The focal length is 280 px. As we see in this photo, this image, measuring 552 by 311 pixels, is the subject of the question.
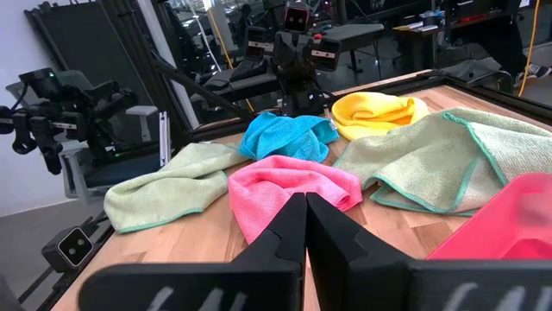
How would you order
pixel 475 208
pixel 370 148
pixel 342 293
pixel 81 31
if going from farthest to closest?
pixel 81 31, pixel 370 148, pixel 475 208, pixel 342 293

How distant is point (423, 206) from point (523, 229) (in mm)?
96

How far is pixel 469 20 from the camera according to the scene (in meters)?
2.185

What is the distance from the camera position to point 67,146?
0.686 metres

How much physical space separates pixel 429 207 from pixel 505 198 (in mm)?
91

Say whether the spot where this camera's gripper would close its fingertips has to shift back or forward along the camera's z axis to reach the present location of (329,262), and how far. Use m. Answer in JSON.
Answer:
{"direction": "back", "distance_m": 0.038}

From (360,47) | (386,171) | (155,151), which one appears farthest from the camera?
(360,47)

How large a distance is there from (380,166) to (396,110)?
160 millimetres

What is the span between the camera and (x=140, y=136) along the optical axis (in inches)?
33.35

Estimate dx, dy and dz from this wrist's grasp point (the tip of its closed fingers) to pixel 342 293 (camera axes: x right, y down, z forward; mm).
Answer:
(3, 12, -47)

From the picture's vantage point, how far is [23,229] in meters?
2.033

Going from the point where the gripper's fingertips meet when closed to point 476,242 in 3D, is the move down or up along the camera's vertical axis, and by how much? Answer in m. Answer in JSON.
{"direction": "down", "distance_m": 0.056}

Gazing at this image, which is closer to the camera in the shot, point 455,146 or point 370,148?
point 455,146

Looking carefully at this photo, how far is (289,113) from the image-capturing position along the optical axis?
0.718 metres

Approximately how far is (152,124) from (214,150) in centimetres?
26.7

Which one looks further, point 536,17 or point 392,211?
point 536,17

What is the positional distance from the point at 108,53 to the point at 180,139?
249.6 cm

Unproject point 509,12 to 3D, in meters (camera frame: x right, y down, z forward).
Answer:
(1.818, -1.150, 2.201)

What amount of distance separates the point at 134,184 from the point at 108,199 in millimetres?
46

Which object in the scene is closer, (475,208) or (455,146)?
(475,208)

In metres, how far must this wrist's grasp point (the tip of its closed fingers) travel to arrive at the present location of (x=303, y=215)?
0.027

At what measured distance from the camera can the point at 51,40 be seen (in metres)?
2.502

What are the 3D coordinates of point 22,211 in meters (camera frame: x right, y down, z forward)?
(-2.111, 0.441, 2.261)

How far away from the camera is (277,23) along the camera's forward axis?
59.7 cm

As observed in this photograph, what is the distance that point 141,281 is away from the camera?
0.113 feet

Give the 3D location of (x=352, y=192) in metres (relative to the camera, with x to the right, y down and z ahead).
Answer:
(0.093, 0.046, 0.364)

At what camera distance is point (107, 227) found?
1.529 feet
